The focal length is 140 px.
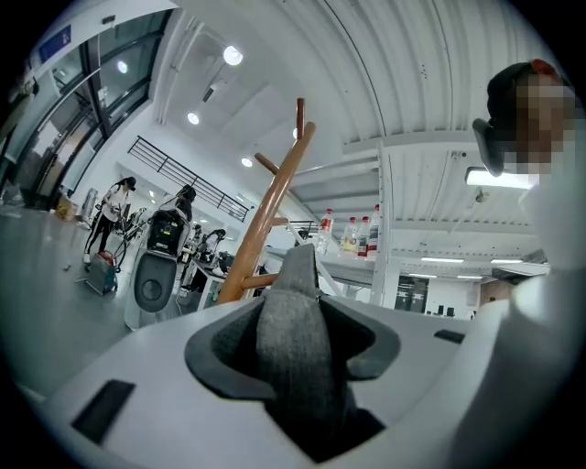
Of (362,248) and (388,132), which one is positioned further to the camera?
(388,132)

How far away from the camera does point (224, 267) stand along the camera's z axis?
2.136m

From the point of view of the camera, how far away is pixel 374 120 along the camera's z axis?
109.0 cm

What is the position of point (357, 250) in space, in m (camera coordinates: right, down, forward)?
(0.240, 0.070, 0.486)

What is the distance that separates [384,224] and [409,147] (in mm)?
1469

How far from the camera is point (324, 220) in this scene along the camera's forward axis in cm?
65.2

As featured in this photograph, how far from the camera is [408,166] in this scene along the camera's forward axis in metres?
1.409

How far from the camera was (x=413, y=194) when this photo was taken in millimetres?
1813

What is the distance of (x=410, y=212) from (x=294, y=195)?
2620mm

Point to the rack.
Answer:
(266, 215)

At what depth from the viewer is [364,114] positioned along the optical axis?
1.072 m

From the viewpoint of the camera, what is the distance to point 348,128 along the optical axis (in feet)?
4.210

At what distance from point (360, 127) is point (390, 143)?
0.371 meters

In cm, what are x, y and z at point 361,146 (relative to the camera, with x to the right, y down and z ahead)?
(77.9, -98.6, 134.2)

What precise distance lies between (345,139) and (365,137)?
0.240 meters

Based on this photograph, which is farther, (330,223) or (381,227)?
(330,223)

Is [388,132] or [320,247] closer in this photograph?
[320,247]

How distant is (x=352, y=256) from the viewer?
19.07 inches
